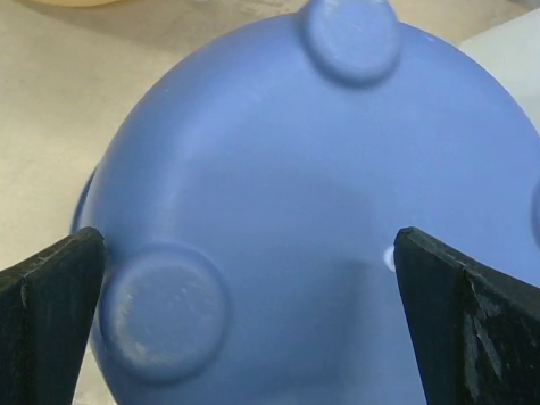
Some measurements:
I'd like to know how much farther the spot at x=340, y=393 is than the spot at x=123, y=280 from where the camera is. 2.7 centimeters.
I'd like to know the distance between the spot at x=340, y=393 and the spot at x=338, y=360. 1.1 centimeters.
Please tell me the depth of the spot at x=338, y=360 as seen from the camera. 16.0 centimeters.
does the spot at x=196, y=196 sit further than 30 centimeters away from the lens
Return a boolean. False
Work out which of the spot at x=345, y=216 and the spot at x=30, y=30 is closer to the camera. The spot at x=345, y=216.
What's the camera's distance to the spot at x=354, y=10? 16.1 centimeters.
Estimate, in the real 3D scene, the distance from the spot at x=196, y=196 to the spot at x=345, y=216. 4.9 centimeters.
